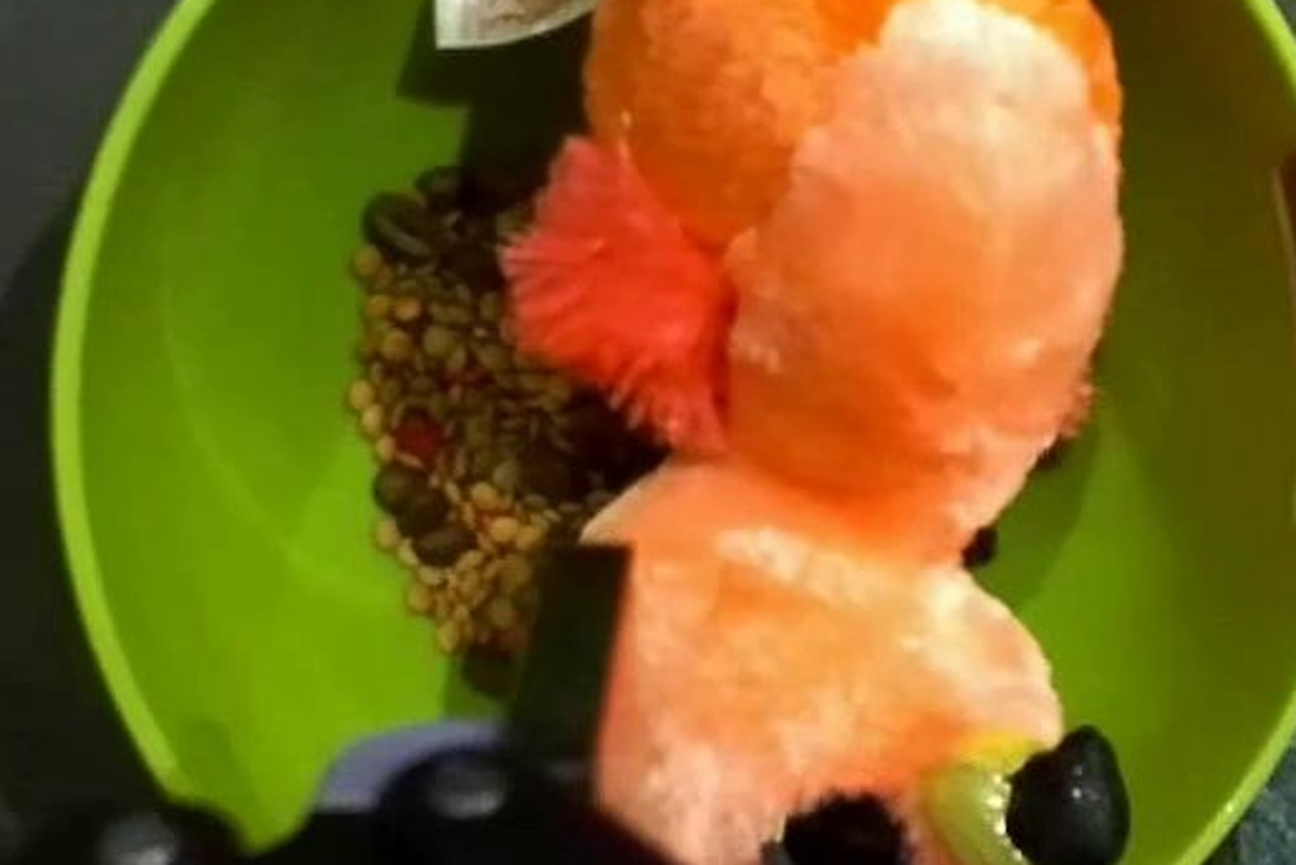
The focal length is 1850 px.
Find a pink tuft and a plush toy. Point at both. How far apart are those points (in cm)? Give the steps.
Pink tuft: pixel (613, 281), depth ≈ 25.9 cm
Plush toy: pixel (815, 261), depth ≈ 24.1 cm
Offset in the image plane ≈ 2.8 cm
Depth offset = 25.9 - 24.1 = 1.8 cm
Straight-line distance = sqrt(offset in the image plane^2 + depth offset^2) = sqrt(2.8^2 + 1.8^2) = 3.3 cm
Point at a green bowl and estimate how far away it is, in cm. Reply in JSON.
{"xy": [1173, 571], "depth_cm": 30.6}
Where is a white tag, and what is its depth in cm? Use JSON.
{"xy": [490, 3], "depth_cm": 28.9}
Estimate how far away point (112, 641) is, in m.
0.231
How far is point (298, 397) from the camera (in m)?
0.304
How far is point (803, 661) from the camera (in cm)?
25.3
